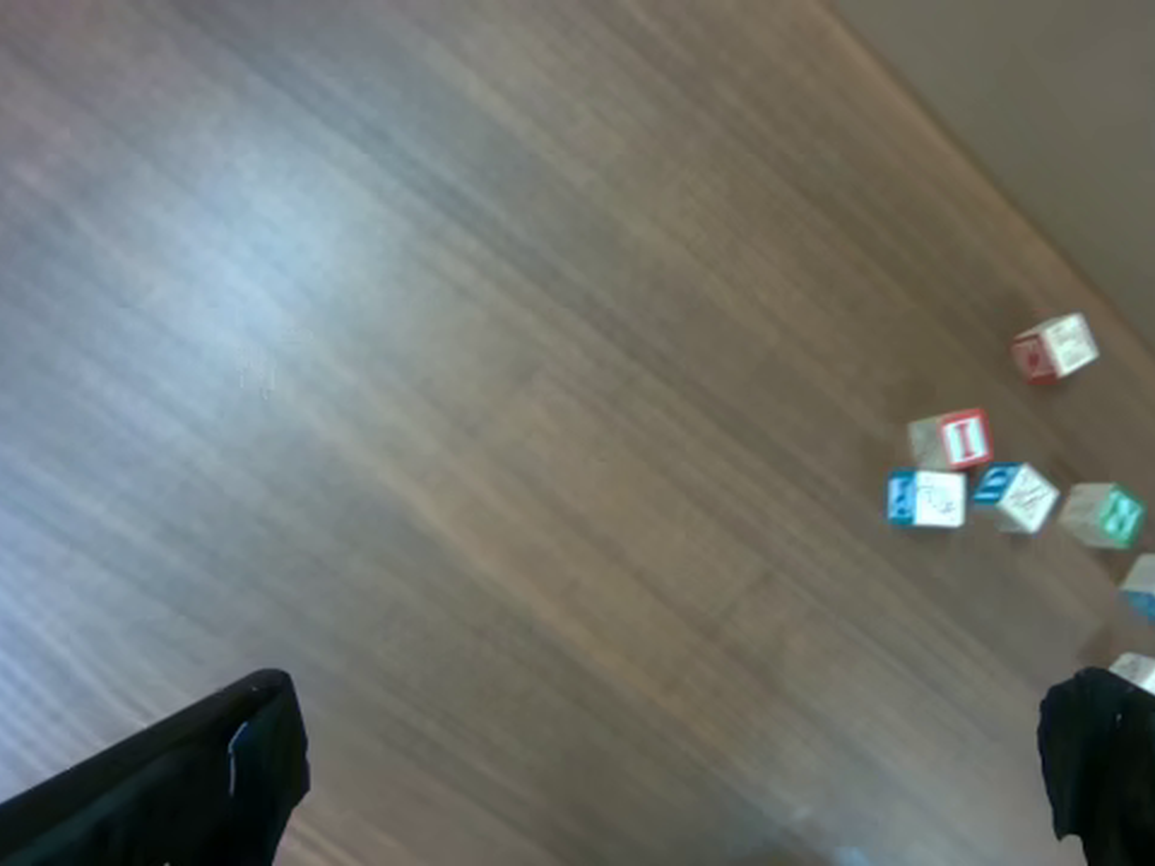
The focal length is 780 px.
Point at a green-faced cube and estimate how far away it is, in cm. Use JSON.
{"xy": [1100, 515], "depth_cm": 46.8}
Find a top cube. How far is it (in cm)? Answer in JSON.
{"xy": [1052, 350], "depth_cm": 46.5}
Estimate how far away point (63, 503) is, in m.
0.343
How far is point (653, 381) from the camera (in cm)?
42.5
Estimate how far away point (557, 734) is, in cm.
39.5
